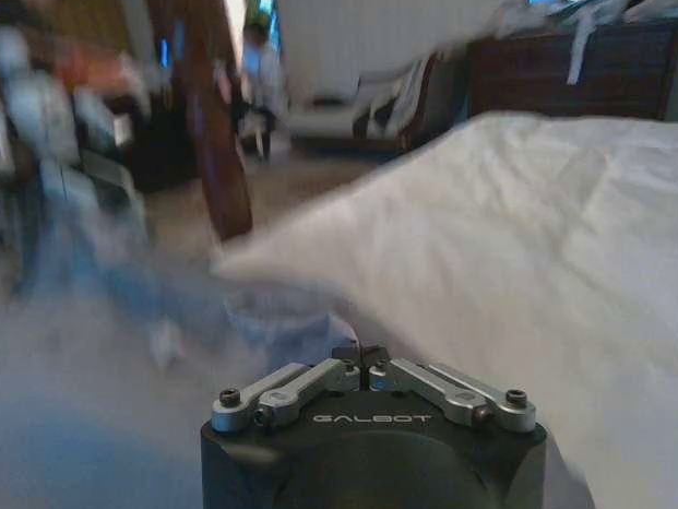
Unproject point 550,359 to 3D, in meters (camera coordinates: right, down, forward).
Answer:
(0.225, 0.112, 0.452)

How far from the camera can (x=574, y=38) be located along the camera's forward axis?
8.237 feet

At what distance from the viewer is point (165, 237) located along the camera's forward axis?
2.542 metres

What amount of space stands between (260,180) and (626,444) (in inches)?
131.54

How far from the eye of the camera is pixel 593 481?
1.083 feet

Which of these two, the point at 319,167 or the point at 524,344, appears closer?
the point at 524,344

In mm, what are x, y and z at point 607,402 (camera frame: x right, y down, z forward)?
(249, 137, 393)

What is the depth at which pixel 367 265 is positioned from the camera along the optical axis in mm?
670

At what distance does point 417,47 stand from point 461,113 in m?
0.665

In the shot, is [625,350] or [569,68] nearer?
[625,350]

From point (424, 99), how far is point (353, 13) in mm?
1426

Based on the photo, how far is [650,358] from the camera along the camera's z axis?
0.439 meters

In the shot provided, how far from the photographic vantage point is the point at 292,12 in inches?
163.31

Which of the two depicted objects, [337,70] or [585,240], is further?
[337,70]

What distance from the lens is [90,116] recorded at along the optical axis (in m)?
2.356

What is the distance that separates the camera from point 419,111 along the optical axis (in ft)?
9.880

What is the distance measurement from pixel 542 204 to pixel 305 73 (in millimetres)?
4017

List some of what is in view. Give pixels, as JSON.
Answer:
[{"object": "linkages", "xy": [402, 377]}]
